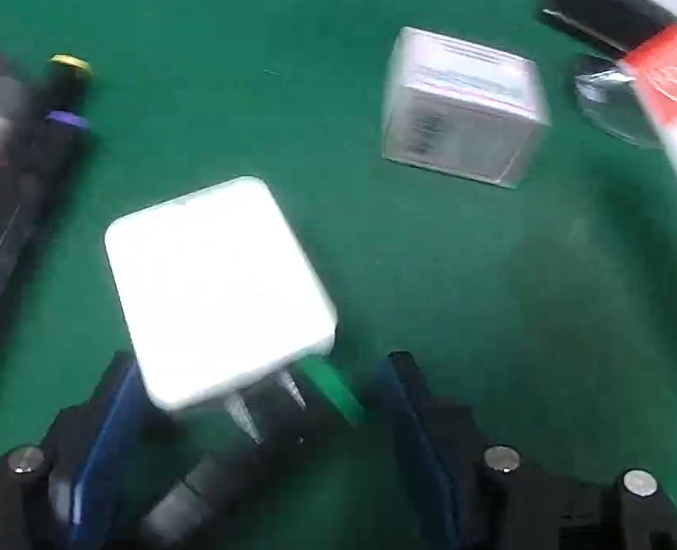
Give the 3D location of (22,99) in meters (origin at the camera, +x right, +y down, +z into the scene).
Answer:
(-0.127, -0.071, 0.161)

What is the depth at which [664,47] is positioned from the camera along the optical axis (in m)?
0.094

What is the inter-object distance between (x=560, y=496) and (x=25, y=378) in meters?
0.132

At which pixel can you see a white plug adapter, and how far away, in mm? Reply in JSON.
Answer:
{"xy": [218, 286], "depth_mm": 113}

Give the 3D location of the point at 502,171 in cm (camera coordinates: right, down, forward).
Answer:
(5.8, -3.5, 16.3)

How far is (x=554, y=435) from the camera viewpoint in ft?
0.434

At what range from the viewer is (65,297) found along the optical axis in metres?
0.128

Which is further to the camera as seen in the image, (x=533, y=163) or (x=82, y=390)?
(x=533, y=163)

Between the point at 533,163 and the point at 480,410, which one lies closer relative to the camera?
the point at 480,410

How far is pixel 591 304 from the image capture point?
0.510ft

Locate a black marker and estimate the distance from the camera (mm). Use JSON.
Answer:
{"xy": [234, 479], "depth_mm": 108}

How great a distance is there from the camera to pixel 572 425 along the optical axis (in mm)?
134

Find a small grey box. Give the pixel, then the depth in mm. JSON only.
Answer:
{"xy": [463, 117], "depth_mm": 144}

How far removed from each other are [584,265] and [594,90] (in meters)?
0.100

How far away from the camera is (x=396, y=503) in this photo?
0.387 feet

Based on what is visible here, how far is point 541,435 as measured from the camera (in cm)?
13.2

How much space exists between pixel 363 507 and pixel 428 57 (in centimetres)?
13.4

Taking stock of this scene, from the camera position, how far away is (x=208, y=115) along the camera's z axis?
0.169 meters

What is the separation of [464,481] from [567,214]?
0.414ft

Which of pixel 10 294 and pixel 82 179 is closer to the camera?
pixel 10 294
